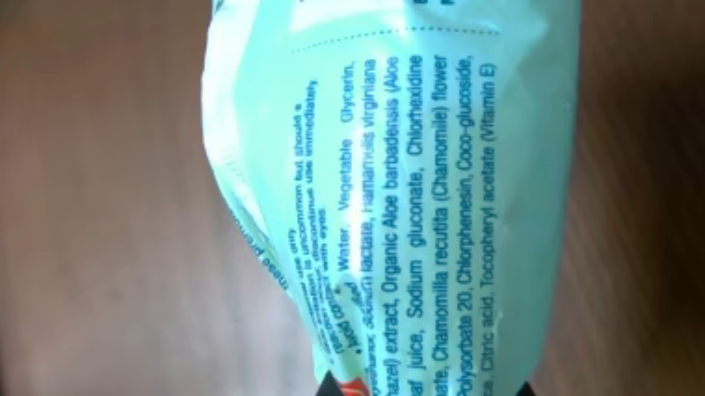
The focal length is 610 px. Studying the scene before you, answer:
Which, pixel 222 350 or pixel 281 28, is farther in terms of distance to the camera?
pixel 222 350

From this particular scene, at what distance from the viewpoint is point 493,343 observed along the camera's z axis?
66 millimetres

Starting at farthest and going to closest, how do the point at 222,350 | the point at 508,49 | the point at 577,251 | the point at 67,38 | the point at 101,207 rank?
1. the point at 67,38
2. the point at 101,207
3. the point at 222,350
4. the point at 577,251
5. the point at 508,49

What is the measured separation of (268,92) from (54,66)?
260 millimetres

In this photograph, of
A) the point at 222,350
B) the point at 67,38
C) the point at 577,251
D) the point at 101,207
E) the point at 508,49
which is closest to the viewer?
the point at 508,49

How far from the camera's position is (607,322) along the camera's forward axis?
7.13 inches

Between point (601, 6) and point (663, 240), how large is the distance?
80 mm

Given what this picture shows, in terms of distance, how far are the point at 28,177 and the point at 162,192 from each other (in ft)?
0.263

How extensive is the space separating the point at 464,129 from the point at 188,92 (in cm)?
21.7

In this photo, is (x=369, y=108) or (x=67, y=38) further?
(x=67, y=38)

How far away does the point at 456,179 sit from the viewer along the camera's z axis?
0.065m

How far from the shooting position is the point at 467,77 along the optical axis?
6.6 centimetres

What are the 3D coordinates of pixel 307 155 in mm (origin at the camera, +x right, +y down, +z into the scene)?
(-5, -5, 72)

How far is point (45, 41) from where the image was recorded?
0.305 m

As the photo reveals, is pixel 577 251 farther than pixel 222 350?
No

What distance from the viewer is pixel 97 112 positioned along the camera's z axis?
11.16 inches

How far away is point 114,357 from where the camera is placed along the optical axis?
0.852ft

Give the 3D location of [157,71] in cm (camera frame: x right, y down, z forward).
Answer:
(-8.5, -5.6, 27.2)

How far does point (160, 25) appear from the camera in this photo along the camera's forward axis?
275 mm

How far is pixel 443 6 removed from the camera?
0.219 feet

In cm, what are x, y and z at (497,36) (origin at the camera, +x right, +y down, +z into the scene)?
(1.6, -1.8, 6.6)

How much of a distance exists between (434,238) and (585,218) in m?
0.139

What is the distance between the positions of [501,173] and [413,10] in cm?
2.1
